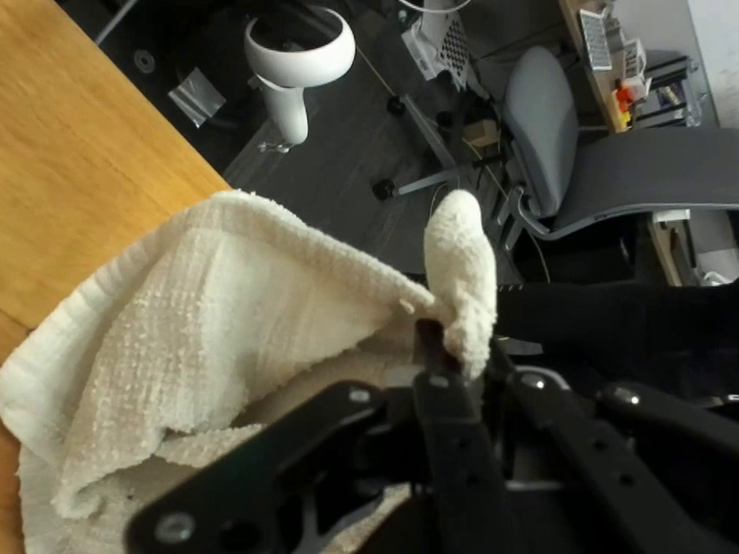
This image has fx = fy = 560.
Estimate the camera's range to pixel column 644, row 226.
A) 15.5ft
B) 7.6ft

B

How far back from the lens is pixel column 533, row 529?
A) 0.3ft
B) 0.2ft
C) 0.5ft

A

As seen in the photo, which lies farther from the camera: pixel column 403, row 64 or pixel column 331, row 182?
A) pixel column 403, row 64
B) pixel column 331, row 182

A

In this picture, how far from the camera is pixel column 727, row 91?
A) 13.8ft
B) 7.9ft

B

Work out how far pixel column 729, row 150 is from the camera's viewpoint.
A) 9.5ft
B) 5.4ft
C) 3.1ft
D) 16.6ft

B

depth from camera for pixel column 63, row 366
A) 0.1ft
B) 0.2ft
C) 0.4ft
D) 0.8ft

D

